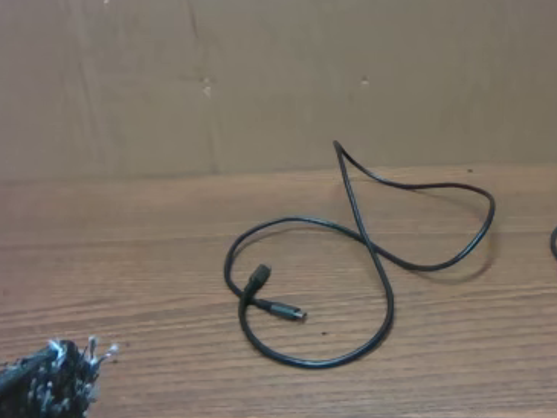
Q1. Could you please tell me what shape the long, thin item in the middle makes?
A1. It curves into loose, overlapping loops.

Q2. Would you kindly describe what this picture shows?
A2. A black cable with a connector at each end lies on a wood-grain surface in front of a plain brown backdrop, with a dark object with frayed, pale fibres at the lower left.

Q3. I need to know which is nearer the camera, the point at (x=440, y=205) or the point at (x=556, y=334).
A3. The point at (x=556, y=334)

